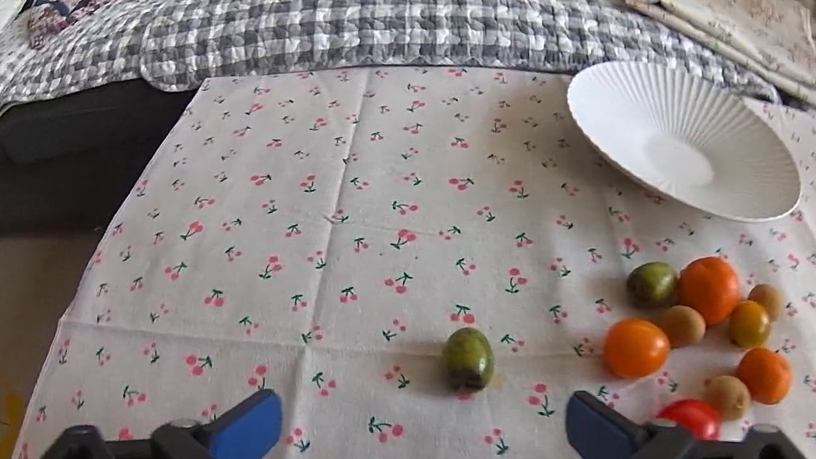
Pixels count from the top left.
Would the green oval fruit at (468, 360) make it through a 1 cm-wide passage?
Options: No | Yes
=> No
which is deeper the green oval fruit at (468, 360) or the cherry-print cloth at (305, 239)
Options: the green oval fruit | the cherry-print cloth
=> the cherry-print cloth
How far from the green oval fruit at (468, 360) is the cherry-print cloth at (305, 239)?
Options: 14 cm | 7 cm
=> 14 cm
